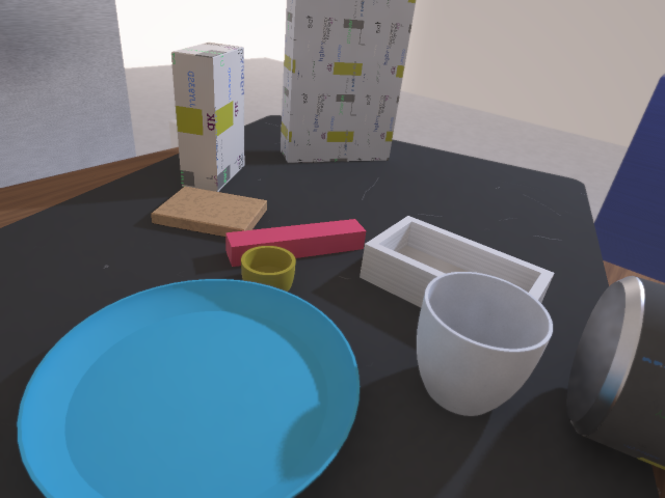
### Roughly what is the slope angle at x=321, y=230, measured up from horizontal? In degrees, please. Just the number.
1

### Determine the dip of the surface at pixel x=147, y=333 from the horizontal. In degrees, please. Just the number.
0

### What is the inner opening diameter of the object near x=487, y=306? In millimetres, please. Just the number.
52

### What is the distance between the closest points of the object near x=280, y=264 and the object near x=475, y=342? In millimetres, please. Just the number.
86

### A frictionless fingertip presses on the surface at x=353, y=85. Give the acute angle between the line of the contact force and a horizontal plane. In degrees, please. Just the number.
0

